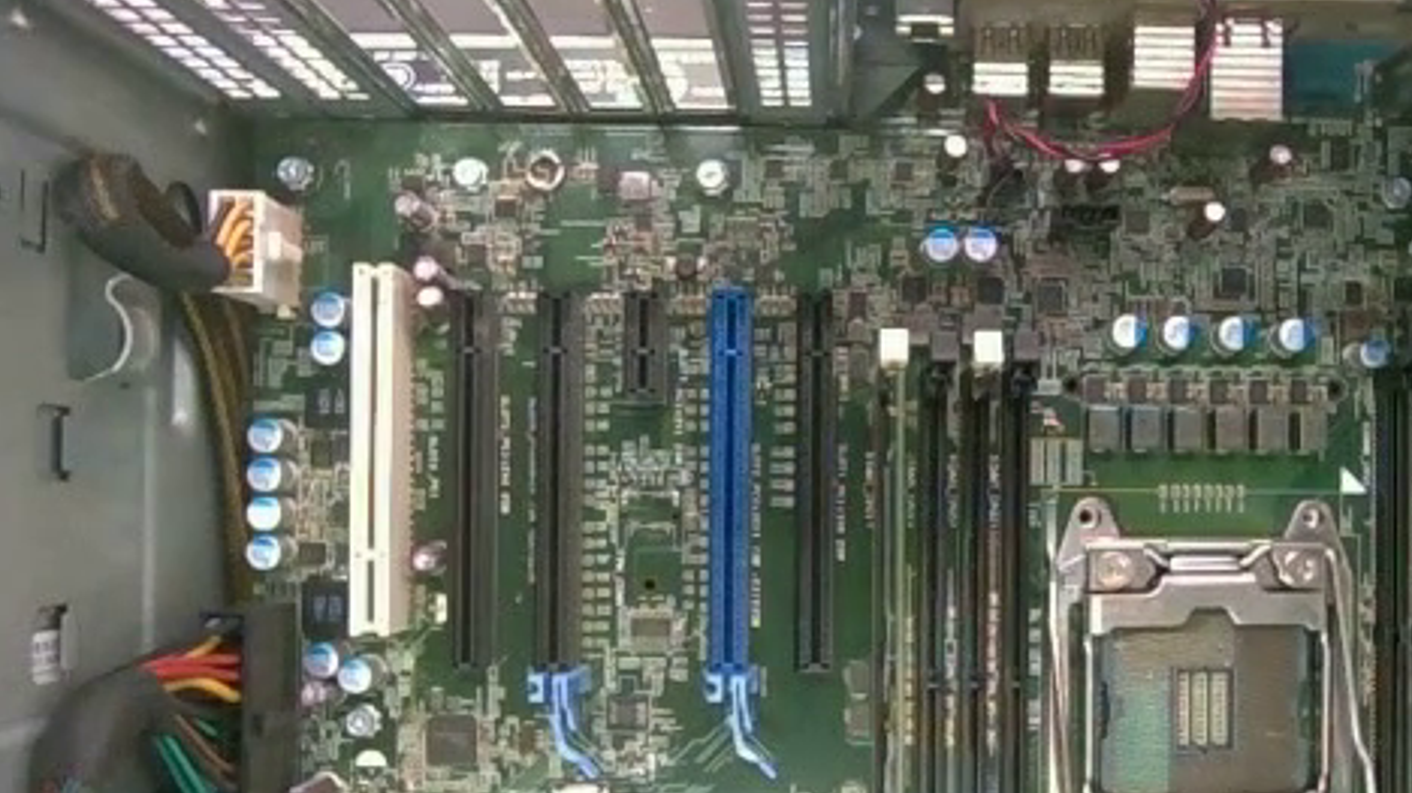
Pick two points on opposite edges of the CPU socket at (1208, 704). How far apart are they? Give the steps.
True size ≈ 7.8 cm
Edges: (1046, 709), (1357, 701)
Size in the image = sqrt((1357 - 1046)^2 + (709 - 701)^2) = 311 px
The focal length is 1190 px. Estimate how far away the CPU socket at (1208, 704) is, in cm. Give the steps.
Distance = focal length * true size / size in the image = 1190 * 7.8 / 311 = 29.8 cm
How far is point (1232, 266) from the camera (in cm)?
29.5
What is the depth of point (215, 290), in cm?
26.5
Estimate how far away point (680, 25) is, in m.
0.23
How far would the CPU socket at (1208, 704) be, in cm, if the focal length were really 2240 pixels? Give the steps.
Distance = focal length * true size / size in the image = 2240 * 7.8 / 311 = 56.2 cm
